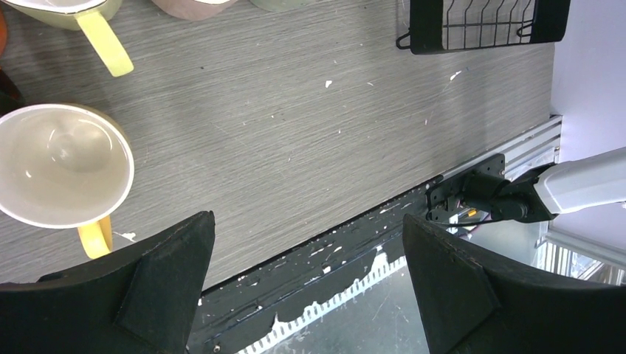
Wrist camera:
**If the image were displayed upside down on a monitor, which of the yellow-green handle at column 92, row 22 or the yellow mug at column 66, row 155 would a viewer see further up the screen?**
the yellow mug

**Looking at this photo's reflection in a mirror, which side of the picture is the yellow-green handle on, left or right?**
right

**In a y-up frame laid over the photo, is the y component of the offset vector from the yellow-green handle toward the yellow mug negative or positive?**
negative

